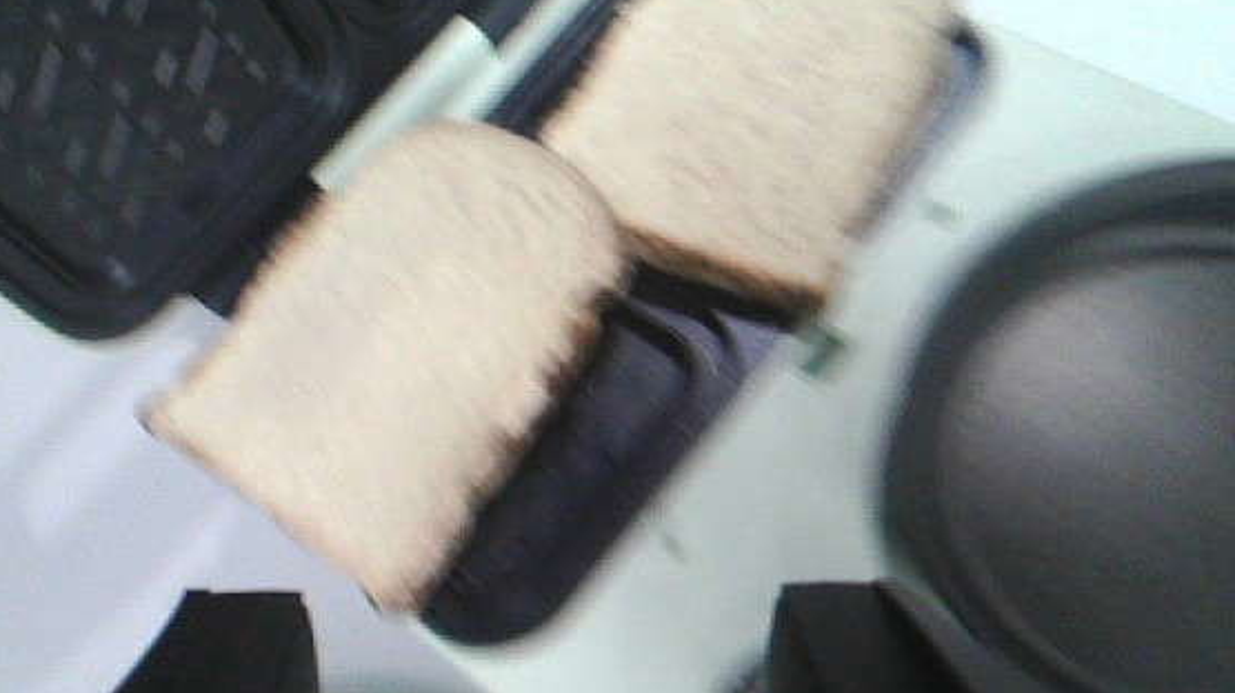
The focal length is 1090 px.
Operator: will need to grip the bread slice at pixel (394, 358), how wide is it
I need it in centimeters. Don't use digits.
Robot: Thirteen centimetres.
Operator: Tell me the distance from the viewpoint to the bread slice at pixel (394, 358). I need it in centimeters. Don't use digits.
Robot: Thirty-two centimetres.
